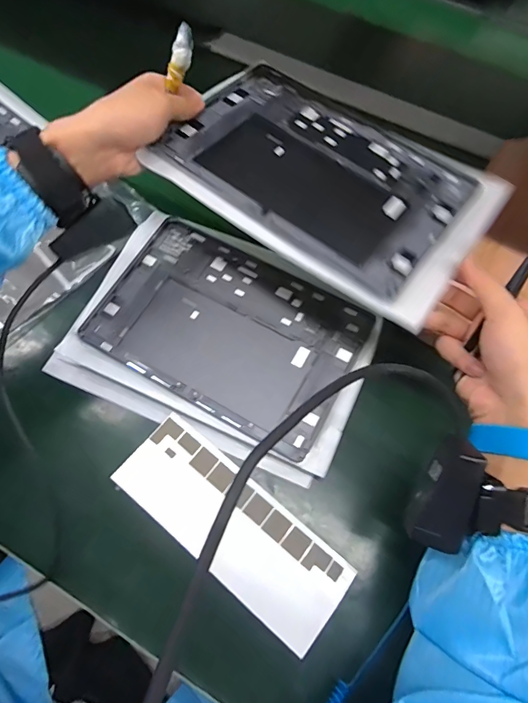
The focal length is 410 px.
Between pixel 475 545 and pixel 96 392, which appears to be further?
pixel 96 392

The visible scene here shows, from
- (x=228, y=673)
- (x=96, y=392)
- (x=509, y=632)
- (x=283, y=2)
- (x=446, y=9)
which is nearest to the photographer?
(x=509, y=632)

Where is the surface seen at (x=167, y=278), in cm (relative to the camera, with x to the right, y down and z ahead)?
(-10.3, -7.8, 44.1)

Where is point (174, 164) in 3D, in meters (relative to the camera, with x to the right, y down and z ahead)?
(-0.079, -0.165, 0.365)

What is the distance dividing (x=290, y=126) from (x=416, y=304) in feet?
0.709

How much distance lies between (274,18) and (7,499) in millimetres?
1289

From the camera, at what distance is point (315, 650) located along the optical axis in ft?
1.091

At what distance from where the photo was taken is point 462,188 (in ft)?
1.230

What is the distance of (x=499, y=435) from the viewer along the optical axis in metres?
0.278

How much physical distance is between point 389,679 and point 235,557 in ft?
0.470

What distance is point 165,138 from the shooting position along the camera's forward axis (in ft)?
1.218

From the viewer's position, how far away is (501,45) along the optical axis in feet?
2.557

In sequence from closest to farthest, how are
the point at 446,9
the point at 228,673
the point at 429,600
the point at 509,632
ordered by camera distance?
the point at 509,632, the point at 429,600, the point at 228,673, the point at 446,9

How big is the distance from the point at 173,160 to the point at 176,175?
0.015 meters

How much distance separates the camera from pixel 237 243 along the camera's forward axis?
1.493ft

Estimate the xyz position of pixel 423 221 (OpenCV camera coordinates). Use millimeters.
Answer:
(137, -111, 353)

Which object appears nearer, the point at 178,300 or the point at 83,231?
the point at 83,231

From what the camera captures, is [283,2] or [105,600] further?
[283,2]

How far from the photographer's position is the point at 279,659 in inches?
13.04

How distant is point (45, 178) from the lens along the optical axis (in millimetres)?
313

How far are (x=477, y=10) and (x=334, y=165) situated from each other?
25.09 inches

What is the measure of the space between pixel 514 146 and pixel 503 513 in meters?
0.506

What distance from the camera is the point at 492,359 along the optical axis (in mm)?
285
